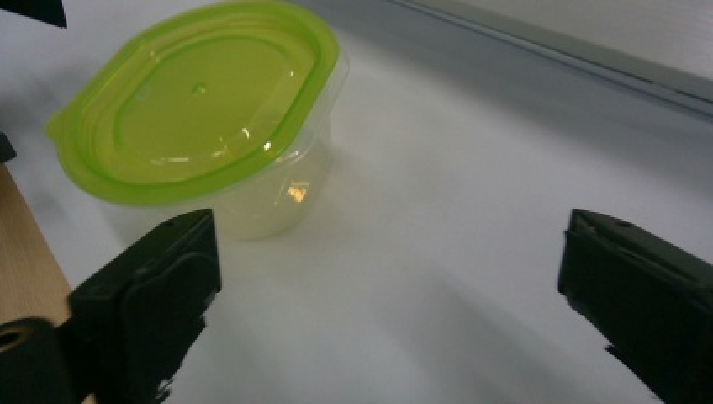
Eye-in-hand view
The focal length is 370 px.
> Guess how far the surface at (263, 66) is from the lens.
About 0.145 meters
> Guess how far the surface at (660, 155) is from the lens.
About 0.154 meters
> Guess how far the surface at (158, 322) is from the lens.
About 0.065 meters
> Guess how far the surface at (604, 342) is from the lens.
About 0.124 meters
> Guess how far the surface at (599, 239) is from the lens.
About 0.076 meters
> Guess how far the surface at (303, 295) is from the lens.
About 0.153 meters
